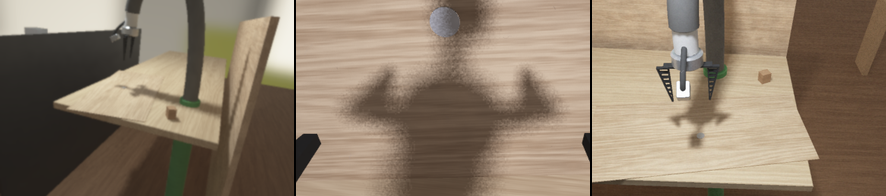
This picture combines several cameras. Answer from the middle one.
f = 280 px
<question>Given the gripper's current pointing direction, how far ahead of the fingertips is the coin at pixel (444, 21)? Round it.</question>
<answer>Approx. 5 in.</answer>
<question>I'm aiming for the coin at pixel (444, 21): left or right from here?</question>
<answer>I'd say left.</answer>
